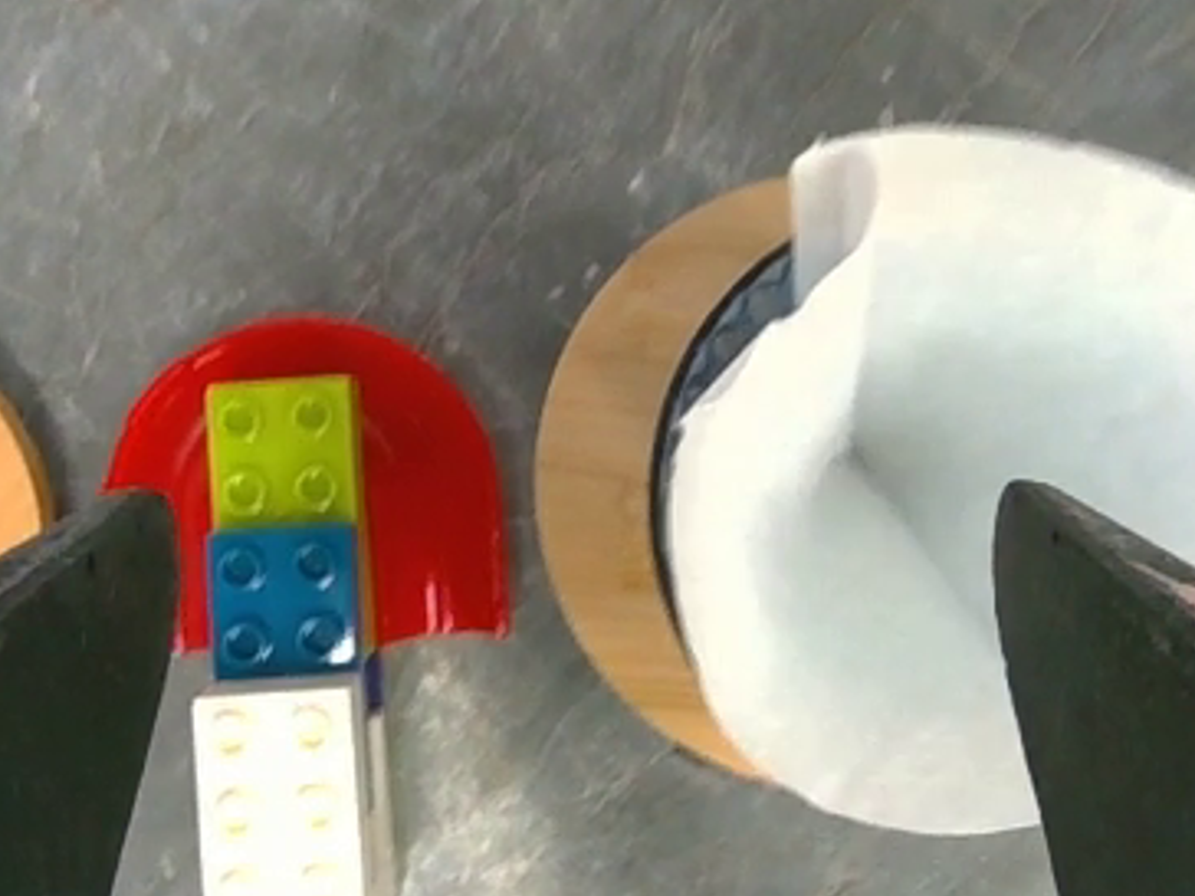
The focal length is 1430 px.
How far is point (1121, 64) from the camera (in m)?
0.379
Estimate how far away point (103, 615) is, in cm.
12.5
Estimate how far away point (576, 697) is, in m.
0.364
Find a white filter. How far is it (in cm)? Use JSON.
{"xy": [1052, 329], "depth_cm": 22.3}
